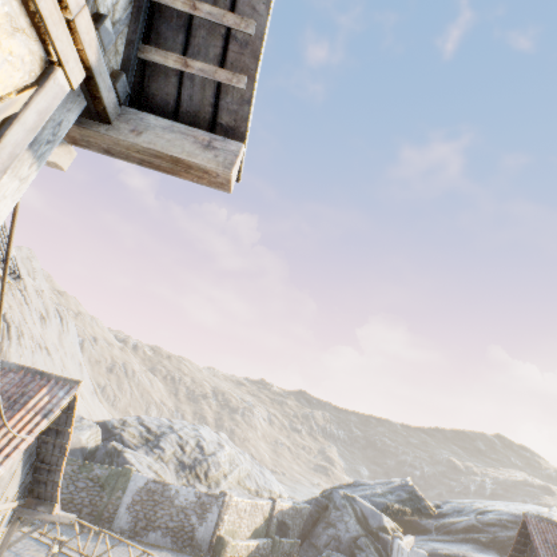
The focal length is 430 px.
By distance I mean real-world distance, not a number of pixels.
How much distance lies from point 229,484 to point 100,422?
36.5 feet

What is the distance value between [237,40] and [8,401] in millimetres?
10605

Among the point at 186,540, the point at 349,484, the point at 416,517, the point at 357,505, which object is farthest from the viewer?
the point at 349,484

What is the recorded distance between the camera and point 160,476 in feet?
104

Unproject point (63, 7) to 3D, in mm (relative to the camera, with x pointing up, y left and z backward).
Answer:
(1238, 957, -1920)

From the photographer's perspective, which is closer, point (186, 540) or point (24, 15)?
point (24, 15)

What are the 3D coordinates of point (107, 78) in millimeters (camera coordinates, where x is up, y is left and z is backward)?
(1158, 953, -2437)

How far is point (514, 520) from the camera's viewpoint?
34.3 m

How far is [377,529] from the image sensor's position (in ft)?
105

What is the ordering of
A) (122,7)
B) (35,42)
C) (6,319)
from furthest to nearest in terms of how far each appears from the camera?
(6,319)
(122,7)
(35,42)

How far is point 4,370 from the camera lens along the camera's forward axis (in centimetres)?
1145

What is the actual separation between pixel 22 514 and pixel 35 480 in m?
1.00

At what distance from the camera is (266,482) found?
41781 millimetres

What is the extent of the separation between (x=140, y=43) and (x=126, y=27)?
0.44ft

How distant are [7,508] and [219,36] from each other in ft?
43.7

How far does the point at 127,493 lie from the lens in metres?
27.8

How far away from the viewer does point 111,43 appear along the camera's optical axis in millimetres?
2343

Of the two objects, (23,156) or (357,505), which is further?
(357,505)

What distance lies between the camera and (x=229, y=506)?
2809 cm

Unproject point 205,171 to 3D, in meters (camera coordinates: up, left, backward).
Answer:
(0.70, 0.44, -2.71)

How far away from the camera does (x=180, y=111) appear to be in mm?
2805

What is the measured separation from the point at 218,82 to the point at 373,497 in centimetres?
4047

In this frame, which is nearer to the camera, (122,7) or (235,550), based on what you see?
(122,7)
